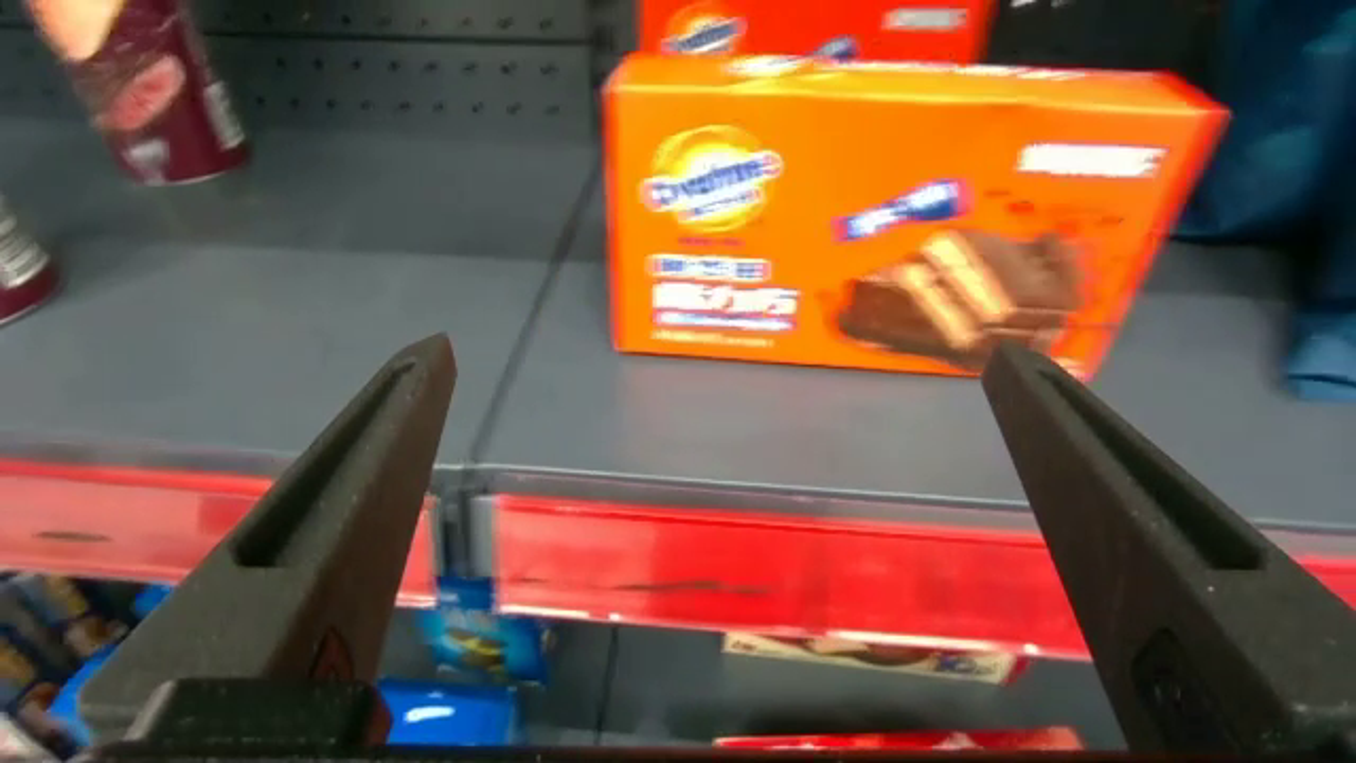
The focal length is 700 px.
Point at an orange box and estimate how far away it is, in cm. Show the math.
Location: (890, 213)
Opposite edges: (904, 370), (918, 65)
Apparent size = √((918 - 904)² + (370 - 65)²) = 305 px
Real size ≈ 11.2 cm
Distance = focal length × real size / apparent size = 700 × 11.2 / 305 = 25.7 cm
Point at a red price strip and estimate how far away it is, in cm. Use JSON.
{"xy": [850, 562], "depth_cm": 22.7}
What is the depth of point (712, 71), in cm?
24.2
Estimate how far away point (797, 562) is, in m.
0.228
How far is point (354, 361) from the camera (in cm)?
27.7
